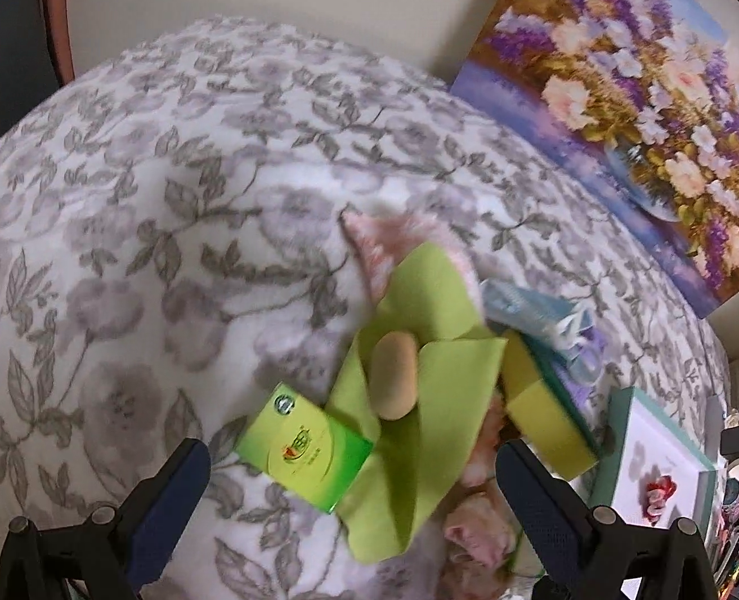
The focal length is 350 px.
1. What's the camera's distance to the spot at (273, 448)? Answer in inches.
6.3
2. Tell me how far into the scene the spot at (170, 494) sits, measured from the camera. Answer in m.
0.070
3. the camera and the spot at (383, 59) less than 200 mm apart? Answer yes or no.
no
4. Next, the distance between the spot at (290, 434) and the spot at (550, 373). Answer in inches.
5.5
